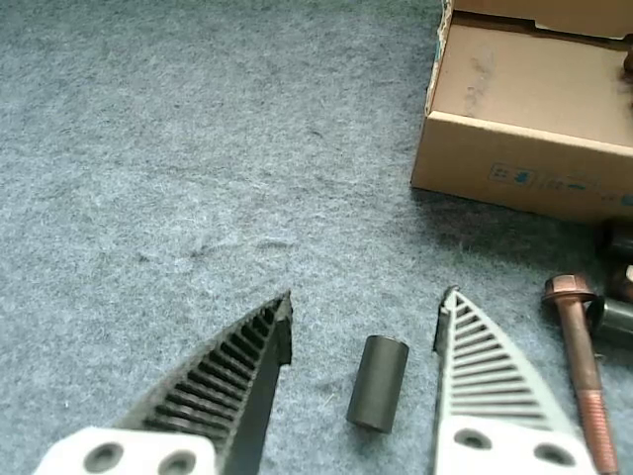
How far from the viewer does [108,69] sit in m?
0.284

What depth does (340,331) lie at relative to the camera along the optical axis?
195 mm

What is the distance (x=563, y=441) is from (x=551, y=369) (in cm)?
12.2

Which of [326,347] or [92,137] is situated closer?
[326,347]

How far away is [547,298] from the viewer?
0.189 metres

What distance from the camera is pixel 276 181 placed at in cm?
23.4

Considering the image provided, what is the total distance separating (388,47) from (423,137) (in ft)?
0.378

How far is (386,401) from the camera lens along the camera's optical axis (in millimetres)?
167

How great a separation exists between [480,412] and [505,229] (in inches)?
5.76

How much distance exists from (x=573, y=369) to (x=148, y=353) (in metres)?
0.175

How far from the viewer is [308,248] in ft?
0.704

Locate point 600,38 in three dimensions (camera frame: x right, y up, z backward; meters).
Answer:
(0.169, 0.118, -0.264)

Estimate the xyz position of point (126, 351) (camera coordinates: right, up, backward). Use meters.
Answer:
(-0.084, -0.050, -0.197)

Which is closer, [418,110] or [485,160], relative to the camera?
[485,160]

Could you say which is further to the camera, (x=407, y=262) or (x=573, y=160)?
(x=407, y=262)

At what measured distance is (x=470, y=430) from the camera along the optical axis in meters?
0.077

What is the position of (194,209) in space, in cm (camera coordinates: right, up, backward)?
(-6.3, 1.5, -23.0)

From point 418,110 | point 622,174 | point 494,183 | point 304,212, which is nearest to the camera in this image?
point 622,174

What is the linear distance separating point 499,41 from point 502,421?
0.250 metres

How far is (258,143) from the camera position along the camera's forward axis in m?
0.247

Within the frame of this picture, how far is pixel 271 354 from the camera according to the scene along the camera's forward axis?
0.368ft

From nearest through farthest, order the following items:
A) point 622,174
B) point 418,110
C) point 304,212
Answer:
point 622,174, point 304,212, point 418,110

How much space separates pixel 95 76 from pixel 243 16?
0.103 metres
